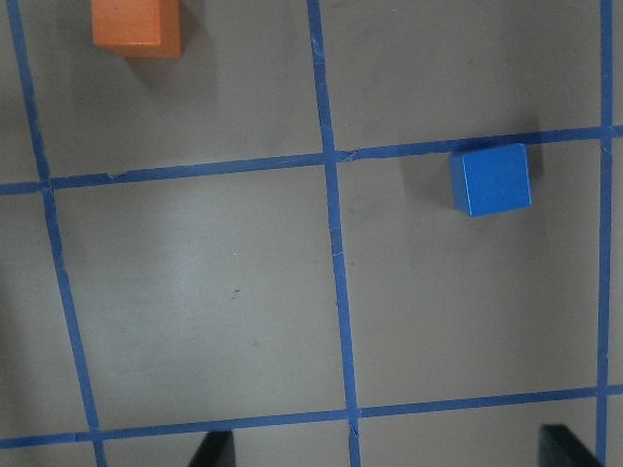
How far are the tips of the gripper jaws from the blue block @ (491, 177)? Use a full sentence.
The distance separating the blue block @ (491, 177) from the fingertips is 10.7 in.
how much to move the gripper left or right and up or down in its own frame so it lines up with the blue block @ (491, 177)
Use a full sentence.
Aligning the claw with the blue block @ (491, 177) in the tool frame takes 3.9 in right and 3.7 in up.
